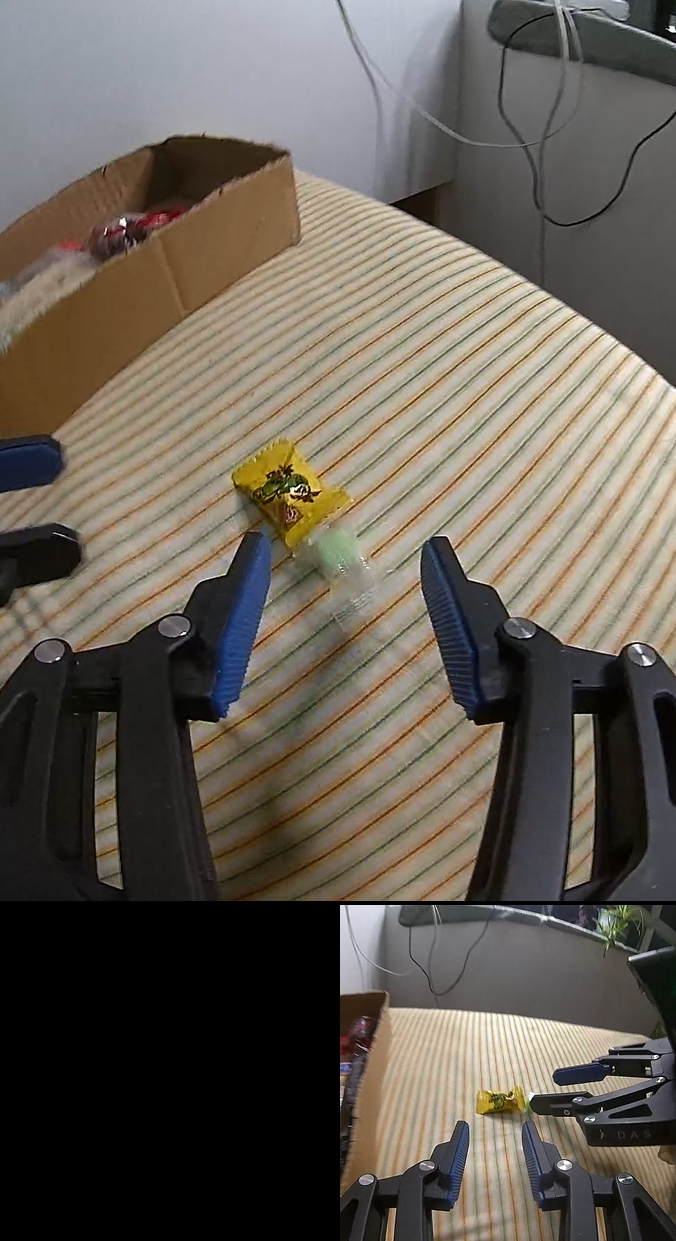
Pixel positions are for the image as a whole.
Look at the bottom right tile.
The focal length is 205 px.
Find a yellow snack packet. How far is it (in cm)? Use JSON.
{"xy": [498, 1101], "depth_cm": 19.9}
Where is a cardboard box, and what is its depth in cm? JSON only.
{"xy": [373, 1065], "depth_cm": 14.8}
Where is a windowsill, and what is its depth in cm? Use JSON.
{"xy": [499, 915], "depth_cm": 45.0}
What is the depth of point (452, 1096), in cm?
20.3
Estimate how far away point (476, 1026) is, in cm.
29.6
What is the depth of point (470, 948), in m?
0.52
